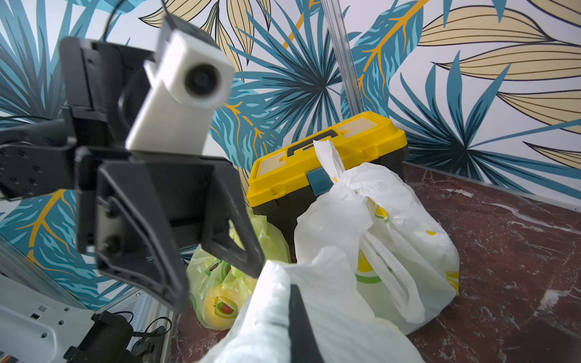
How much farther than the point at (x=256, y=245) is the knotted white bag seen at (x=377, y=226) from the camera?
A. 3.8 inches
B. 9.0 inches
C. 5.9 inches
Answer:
C.
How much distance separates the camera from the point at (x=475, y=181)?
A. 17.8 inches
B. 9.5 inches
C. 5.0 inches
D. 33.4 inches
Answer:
A.
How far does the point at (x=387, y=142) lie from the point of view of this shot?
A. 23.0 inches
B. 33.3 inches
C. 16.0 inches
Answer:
C.
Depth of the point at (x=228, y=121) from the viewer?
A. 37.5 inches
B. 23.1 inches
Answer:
B.
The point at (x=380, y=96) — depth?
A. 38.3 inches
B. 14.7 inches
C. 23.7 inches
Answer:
C.
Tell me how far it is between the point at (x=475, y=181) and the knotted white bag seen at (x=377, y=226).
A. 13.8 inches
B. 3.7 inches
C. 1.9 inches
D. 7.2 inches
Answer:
A.
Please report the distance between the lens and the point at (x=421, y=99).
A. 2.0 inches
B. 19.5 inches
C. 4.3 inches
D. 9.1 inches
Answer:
B.
